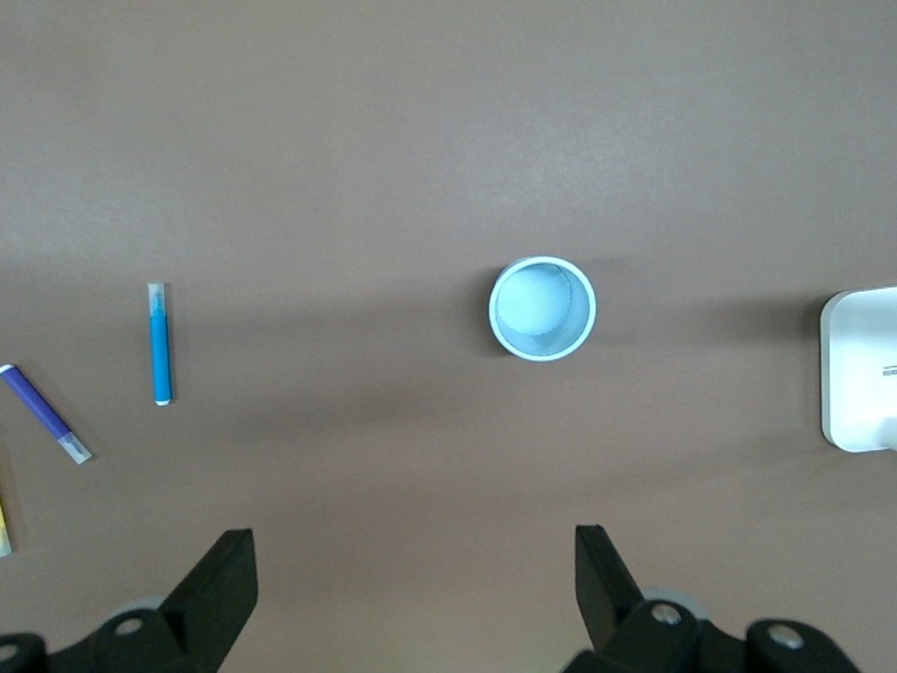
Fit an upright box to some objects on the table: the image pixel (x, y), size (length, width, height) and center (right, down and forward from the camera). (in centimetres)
1. light blue cup: [543, 309], [8.7, 8.6, 8.1], [8.6, -3.0, 51.5] cm

